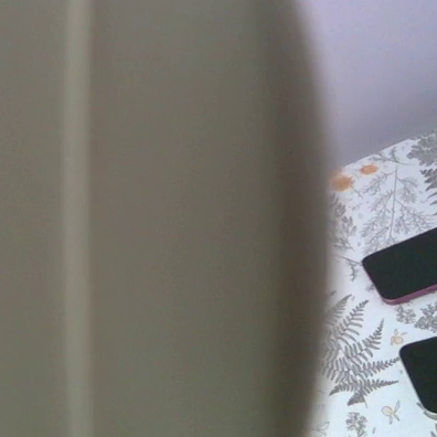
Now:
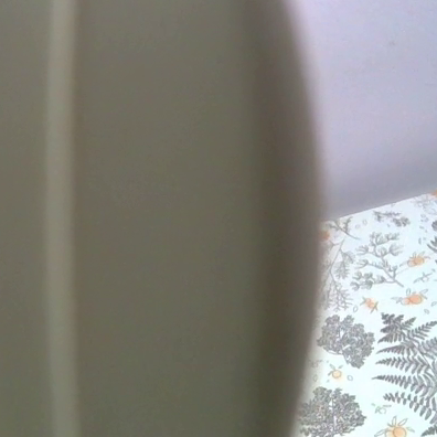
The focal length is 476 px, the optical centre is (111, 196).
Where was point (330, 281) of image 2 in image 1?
hidden
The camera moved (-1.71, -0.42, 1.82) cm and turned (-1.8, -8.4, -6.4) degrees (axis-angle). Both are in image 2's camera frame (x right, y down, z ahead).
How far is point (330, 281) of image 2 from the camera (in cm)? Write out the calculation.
Same point in image 1: hidden, so can't triangulate
Depth by eye ≈ 59.5 cm
